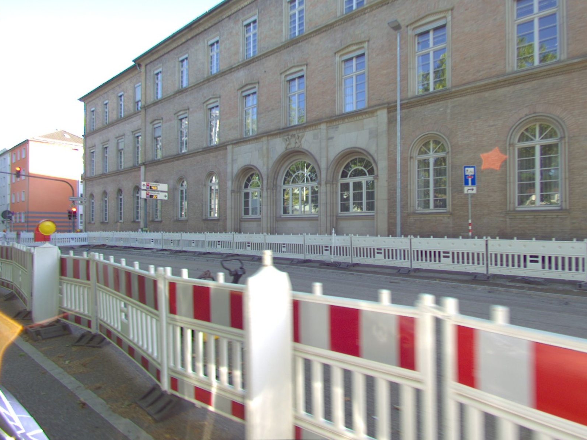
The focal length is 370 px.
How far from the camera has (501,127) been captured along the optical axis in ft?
38.0

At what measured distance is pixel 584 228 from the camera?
10.2m

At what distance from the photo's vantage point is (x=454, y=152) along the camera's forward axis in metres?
12.5

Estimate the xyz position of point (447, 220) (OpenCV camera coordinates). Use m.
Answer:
(5.33, 0.01, 12.64)

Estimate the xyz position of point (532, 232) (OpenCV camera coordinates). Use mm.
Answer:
(7204, 361, 11003)

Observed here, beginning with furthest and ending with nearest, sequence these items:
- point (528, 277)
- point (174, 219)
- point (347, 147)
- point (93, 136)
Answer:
point (93, 136), point (174, 219), point (347, 147), point (528, 277)

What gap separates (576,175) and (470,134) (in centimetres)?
321

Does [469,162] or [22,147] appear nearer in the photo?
[469,162]

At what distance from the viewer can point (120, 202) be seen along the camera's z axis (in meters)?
31.2

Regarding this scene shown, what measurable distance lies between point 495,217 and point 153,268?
12.0m

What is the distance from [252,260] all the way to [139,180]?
55.8 ft

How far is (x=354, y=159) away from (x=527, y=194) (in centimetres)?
653

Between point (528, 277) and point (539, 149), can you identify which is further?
point (539, 149)

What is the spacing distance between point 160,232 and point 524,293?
73.0ft

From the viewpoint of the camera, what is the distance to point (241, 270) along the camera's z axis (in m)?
13.0

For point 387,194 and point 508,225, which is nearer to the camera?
point 508,225

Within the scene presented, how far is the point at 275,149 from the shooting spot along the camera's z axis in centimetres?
1819

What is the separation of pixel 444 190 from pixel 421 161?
4.63 ft

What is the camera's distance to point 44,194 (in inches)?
1871

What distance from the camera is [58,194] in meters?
48.7

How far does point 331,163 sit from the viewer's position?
15.8 metres

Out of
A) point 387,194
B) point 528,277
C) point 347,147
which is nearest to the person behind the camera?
point 528,277

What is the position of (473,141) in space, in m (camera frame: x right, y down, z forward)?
(5.97, -2.53, 12.12)
